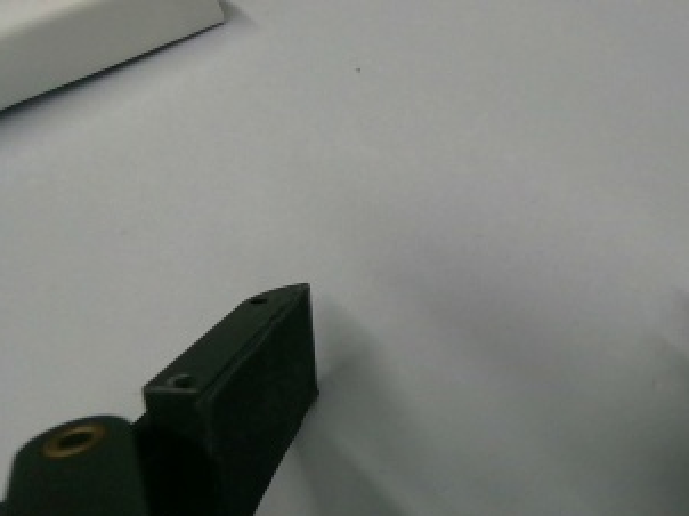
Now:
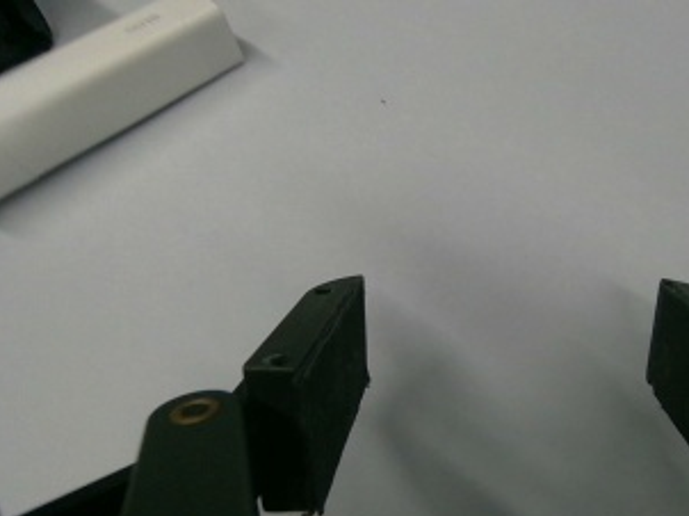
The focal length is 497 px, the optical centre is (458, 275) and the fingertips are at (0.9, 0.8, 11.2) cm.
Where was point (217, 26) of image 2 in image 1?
out of view
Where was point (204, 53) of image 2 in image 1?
[182, 9]
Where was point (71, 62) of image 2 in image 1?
out of view
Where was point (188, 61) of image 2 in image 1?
[161, 12]
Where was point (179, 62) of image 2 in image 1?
[151, 12]
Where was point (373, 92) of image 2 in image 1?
[350, 60]
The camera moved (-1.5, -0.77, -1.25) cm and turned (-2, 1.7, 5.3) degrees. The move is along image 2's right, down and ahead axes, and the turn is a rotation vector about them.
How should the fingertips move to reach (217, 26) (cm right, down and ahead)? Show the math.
Same point in image 1: out of view, so can't triangulate
Estimated depth ≈ 14.8 cm
Right of the camera = (x - centre x) · depth / focal length = (217 - 458) · 14.8 / 497 = -7.2 cm
Down from the camera = (y - centre y) · depth / focal length = (26 - 275) · 14.8 / 497 = -7.4 cm
From the fingertips = (right, down, depth) - fingertips = (-7.2, -7.4, 14.8) - (0.9, 0.8, 11.2) = (-8.1, -8.2, 3.6) cm
Between the fingers? no
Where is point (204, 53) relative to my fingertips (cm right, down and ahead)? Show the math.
Same point in image 1: (182, 9)
Lens distortion: small
Corrected for the turn = (182, 9) rotated by (2, -1.7, -5.3) degrees = (132, 10)
Disparity in x = 132 - 204 = -72 px
Pixels from centre = 132 - 458 = -326 px
Depth = (focal length · move right - pixels from centre · move ahead) / disparity = (497 · (-1.5) - (-326) · (-1.25)) / (-72) = (-745.5 - 407.5) / (-72) = -1153 / (-72) = 16.0 cm
Right of the camera = (x - centre x) · depth / focal length = (204 - 458) · 16.0 / 497 = -8.2 cm
Down from the camera = (y - centre y) · depth / focal length = (53 - 275) · 16.0 / 497 = -7.1 cm
From the fingertips = (right, down, depth) - fingertips = (-8.2, -7.1, 16.0) - (0.9, 0.8, 11.2) = (-9.1, -7.9, 4.8) cm
Between the fingers? no
